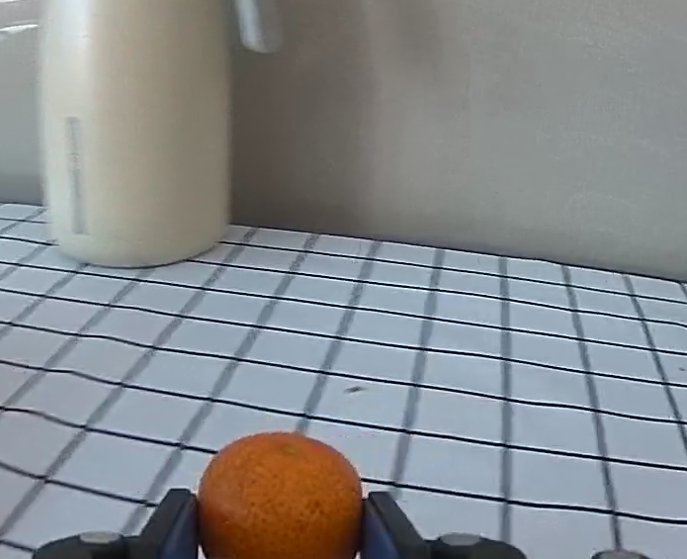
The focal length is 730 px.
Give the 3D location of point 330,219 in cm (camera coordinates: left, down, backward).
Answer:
(1.0, -4.8, -59.1)

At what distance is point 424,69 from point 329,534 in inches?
18.20

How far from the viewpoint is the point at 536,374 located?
0.389m

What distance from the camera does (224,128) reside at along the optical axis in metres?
0.494

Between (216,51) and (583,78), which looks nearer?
(216,51)

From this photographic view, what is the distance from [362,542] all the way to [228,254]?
398 mm

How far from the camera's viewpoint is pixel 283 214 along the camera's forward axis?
1.961 feet

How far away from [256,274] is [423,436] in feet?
0.646

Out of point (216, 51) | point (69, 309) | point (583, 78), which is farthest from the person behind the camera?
point (583, 78)

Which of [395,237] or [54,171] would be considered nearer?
[54,171]

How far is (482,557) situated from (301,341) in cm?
32.1

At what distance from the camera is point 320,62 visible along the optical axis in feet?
1.803

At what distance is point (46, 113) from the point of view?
1.509 feet

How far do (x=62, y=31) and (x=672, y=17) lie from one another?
427mm

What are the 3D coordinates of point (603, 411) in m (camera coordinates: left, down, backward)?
(-0.134, 0.065, -0.358)

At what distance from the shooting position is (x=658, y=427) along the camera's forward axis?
13.58 inches

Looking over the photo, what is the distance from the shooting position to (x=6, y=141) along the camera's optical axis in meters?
0.622

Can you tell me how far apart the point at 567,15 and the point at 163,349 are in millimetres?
368

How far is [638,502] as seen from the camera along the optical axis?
0.292 m

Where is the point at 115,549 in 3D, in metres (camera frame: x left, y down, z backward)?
(0.031, 0.037, -0.093)

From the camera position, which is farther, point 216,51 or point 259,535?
point 216,51

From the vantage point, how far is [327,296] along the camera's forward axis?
462 mm

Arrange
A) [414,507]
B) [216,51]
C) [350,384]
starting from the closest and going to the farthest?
[414,507]
[350,384]
[216,51]
